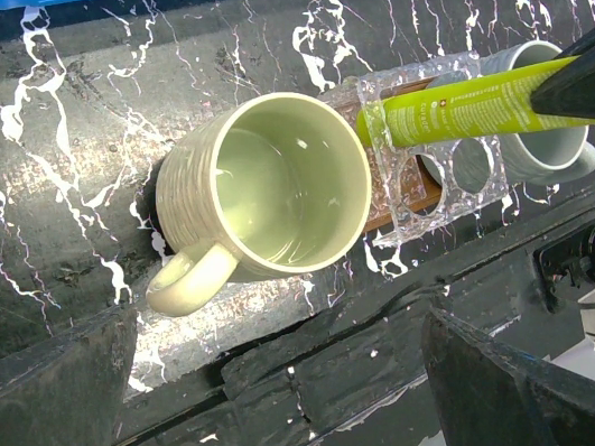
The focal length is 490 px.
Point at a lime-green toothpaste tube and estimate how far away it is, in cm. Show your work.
Location: (476, 108)
Opposite edges: (487, 77), (494, 133)
Span in the image = √((494 - 487)² + (133 - 77)²) = 56 px
Physical span ≈ 2.7 cm
Distance from the camera = focal length × physical span / span in the image = 490 × 2.7 / 56 = 23.6 cm
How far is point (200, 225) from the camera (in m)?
0.240
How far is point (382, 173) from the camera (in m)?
0.275
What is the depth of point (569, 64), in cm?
19.5
